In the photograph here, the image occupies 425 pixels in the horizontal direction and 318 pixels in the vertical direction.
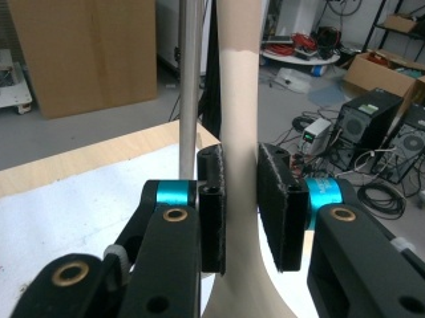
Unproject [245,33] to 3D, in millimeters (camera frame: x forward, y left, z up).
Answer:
(89, -10, 39)

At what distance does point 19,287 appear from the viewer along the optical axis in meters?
0.347

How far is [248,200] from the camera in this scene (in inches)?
3.97

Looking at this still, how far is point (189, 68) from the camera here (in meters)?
0.266

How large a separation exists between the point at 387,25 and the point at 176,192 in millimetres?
3035

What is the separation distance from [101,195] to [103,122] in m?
1.404

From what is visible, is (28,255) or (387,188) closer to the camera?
(28,255)

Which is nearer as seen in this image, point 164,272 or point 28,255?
point 164,272

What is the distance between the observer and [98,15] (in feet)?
5.009

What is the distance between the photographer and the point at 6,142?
1537 mm

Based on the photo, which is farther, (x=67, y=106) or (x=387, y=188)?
(x=67, y=106)

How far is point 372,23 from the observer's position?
8.190ft

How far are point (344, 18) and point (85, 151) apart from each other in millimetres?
3055

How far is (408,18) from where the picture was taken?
2377mm

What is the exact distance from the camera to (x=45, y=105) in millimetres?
1669

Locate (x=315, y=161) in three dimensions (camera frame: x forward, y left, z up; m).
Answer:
(1.582, -0.564, -0.011)

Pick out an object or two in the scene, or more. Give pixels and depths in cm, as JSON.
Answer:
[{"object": "utensil", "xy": [239, 133], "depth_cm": 9.5}, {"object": "metal pole", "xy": [190, 85], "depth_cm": 27.5}]

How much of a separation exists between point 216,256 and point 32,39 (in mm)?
1766
